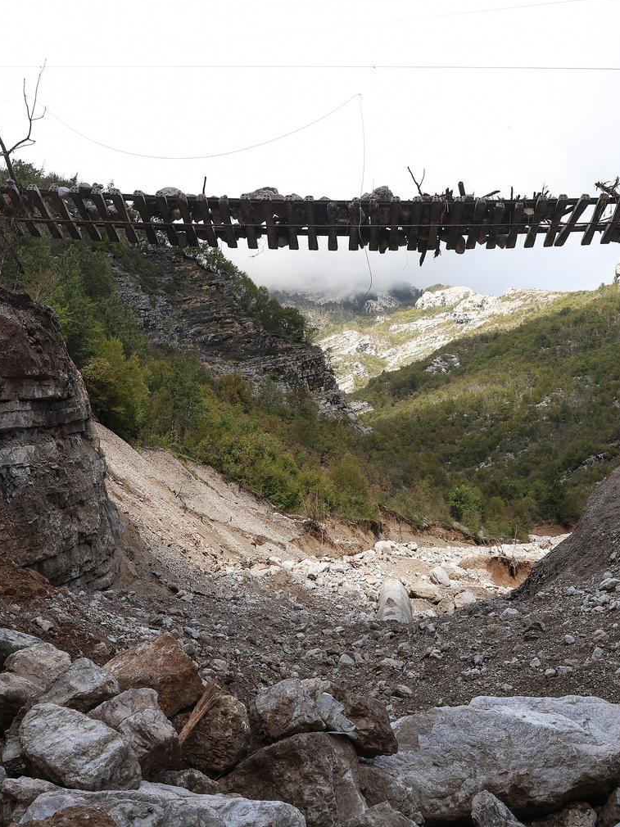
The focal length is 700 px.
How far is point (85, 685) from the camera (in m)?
3.400
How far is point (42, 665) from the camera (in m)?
3.775
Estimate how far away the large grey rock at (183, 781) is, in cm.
321.9
